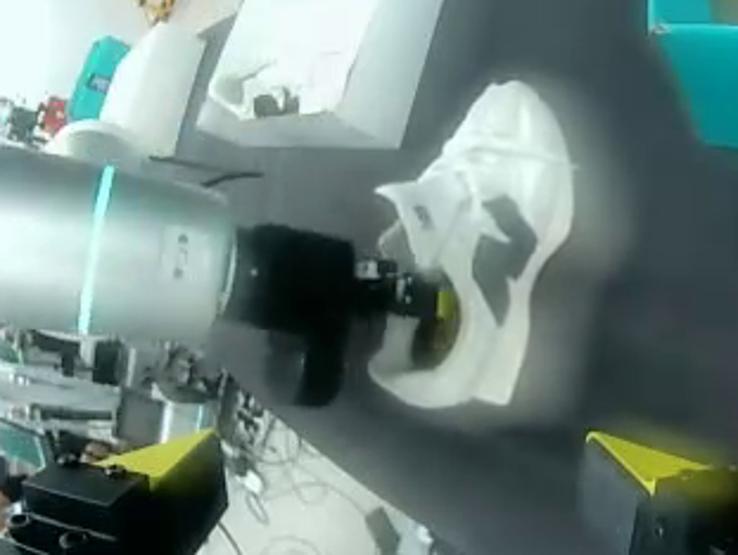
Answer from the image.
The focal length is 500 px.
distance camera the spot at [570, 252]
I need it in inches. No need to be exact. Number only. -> 15
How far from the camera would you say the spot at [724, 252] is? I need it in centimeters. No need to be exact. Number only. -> 30
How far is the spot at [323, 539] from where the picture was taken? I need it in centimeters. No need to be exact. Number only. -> 160
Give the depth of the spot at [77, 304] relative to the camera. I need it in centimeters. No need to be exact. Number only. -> 23
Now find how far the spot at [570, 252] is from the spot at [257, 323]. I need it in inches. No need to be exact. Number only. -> 10
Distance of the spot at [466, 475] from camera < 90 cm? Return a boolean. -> True
